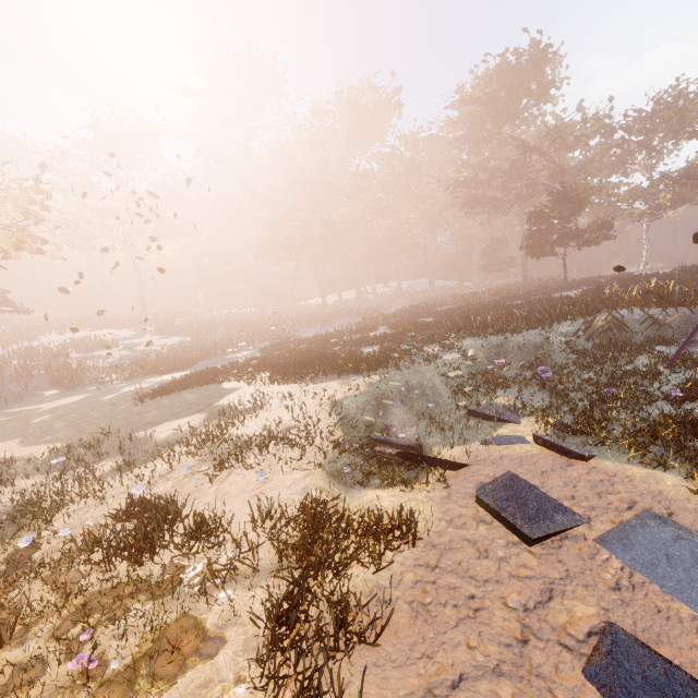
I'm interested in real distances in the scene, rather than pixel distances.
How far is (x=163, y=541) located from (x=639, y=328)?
17.2 m

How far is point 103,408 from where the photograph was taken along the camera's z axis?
15.6m

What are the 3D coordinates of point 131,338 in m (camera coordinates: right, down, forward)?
(-23.67, -1.13, 37.97)

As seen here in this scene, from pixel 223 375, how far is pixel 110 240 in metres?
39.1

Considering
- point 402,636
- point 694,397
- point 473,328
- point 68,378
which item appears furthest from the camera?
point 68,378

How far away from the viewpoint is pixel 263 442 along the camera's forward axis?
28.6ft

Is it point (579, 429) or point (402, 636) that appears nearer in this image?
point (402, 636)

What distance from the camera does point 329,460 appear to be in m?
7.54

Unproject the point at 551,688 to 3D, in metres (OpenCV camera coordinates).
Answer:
(1.86, 3.12, 3.21)

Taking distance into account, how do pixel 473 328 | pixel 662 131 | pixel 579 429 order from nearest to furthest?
pixel 579 429
pixel 473 328
pixel 662 131

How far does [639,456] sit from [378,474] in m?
4.88

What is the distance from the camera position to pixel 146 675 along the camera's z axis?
3713 mm

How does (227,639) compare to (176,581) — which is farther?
(176,581)

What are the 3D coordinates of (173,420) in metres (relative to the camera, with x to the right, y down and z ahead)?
(-6.43, 2.63, 12.83)

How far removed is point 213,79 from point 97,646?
6497 centimetres

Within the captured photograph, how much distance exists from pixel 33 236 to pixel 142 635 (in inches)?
960

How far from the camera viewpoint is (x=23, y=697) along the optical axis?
3.71 metres

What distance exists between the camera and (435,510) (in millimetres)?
6016

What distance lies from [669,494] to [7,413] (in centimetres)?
2654

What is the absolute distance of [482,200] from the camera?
40.8 m

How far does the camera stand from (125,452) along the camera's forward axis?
35.6 ft

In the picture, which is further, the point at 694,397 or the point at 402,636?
the point at 694,397

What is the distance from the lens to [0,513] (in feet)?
24.9
